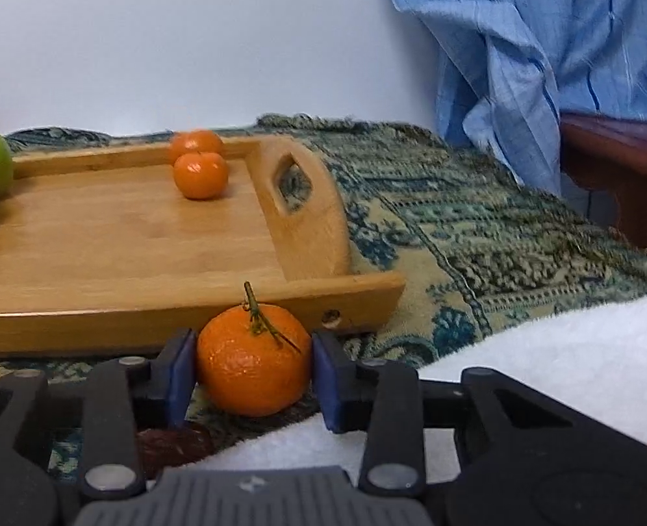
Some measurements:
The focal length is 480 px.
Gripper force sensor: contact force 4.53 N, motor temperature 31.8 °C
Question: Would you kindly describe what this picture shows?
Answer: A gripper holds an orange citrus fruit with a green stem in front of a wooden tray with more fruit on it, set on a patterned cloth near a white fabric and a hanging blue cloth.

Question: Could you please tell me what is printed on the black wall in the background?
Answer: The wall is actually white, with nothing printed on it.

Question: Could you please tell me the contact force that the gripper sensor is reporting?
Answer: The gripper sensor reports a contact force of 4.53 N.

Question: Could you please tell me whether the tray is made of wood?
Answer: Yes, it looks wooden.

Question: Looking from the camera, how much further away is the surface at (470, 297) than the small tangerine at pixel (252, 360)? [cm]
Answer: 10.9 centimeters

